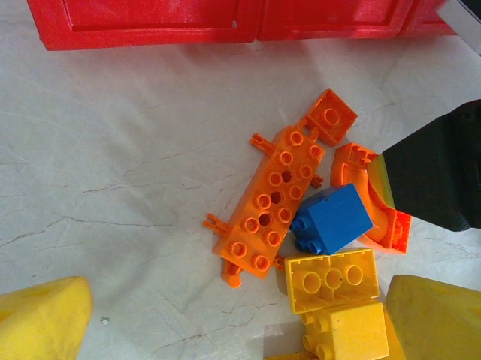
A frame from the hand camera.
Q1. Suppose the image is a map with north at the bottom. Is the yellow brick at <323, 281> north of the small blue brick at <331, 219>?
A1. yes

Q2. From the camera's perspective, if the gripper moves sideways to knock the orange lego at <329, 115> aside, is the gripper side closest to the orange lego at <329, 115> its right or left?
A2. right

